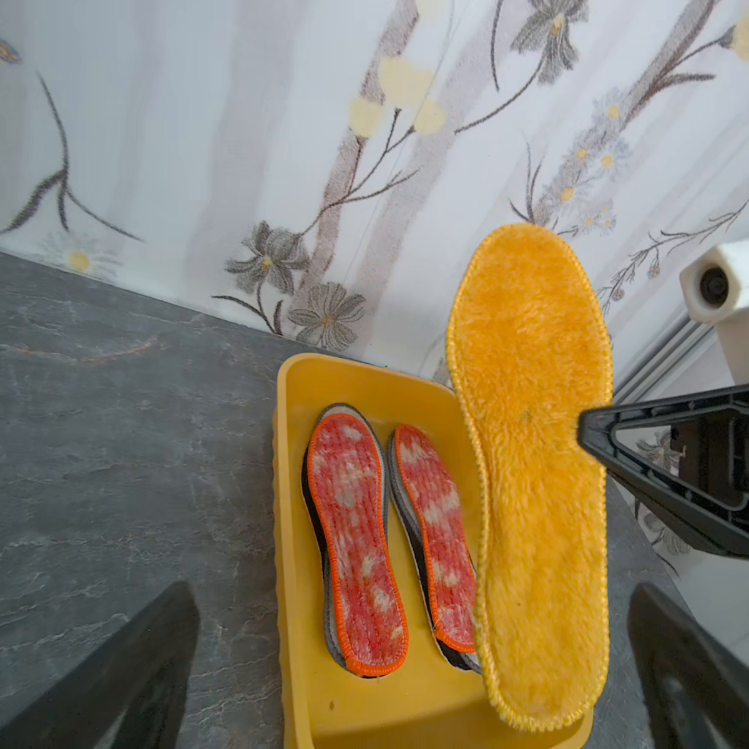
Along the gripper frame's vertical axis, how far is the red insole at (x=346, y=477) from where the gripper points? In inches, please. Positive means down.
+7.0
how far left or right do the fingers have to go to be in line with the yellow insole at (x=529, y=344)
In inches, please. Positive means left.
-2.1
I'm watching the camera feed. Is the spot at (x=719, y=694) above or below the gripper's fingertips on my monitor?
below
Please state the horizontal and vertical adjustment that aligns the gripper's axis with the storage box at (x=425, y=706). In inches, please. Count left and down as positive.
(-0.3, +10.8)
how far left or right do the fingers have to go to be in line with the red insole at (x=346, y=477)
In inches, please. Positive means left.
+2.6
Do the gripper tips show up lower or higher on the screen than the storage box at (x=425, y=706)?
higher
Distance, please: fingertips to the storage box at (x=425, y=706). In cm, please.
29.7
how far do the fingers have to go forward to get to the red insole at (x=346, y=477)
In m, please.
0.251
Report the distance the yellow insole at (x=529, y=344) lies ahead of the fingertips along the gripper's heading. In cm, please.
12.3
